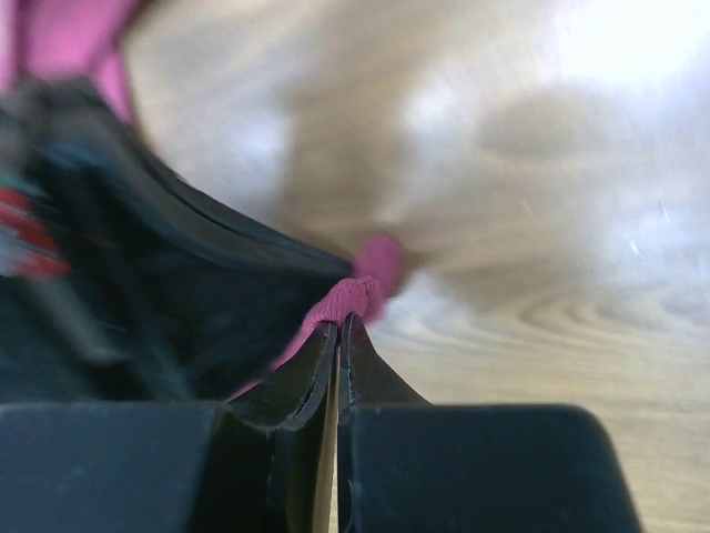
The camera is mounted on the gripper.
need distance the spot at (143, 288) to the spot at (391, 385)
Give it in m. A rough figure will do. 0.07 meters
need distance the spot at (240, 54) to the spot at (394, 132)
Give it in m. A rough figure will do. 0.07 meters
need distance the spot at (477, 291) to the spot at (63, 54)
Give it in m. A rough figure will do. 0.23 meters
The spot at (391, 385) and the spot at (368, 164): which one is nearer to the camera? The spot at (391, 385)
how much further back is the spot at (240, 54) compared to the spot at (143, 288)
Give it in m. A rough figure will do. 0.07 meters
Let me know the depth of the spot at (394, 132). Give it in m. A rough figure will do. 0.17 meters
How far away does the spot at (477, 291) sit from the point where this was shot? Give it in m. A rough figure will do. 0.17 meters
